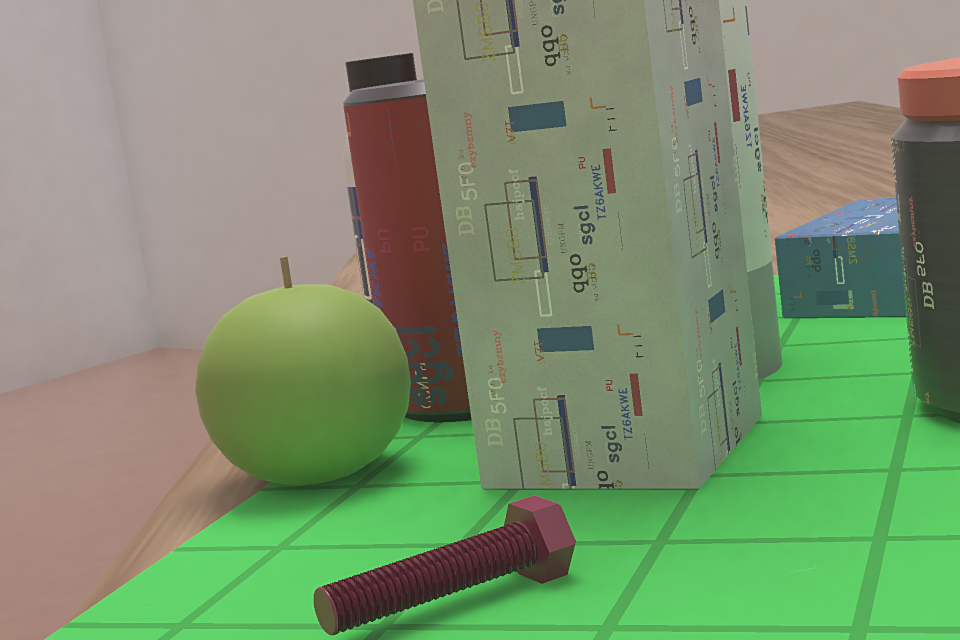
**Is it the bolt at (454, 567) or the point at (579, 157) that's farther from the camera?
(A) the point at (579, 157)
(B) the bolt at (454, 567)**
A

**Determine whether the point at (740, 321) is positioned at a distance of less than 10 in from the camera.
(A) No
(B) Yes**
A

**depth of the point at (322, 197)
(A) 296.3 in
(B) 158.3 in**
B

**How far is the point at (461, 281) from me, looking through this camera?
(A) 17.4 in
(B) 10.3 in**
A

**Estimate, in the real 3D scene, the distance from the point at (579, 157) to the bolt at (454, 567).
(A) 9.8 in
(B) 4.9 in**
B

